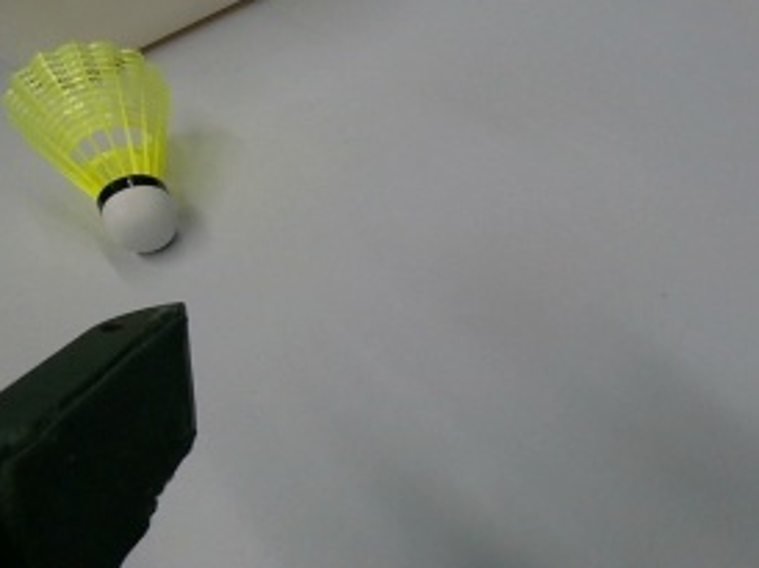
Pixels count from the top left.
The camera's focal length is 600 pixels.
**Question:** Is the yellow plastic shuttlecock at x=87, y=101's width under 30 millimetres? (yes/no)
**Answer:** no

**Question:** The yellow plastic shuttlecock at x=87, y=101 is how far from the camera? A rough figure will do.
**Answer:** 9 inches.

